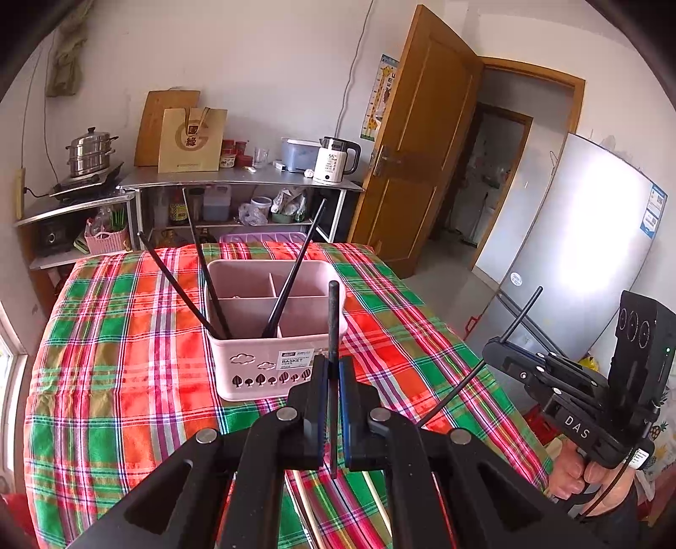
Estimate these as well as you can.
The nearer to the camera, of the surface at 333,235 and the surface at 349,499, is the surface at 349,499.
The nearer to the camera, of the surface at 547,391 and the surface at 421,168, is the surface at 547,391.
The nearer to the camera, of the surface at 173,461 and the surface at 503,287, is the surface at 173,461.
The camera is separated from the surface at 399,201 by 152.6 cm.
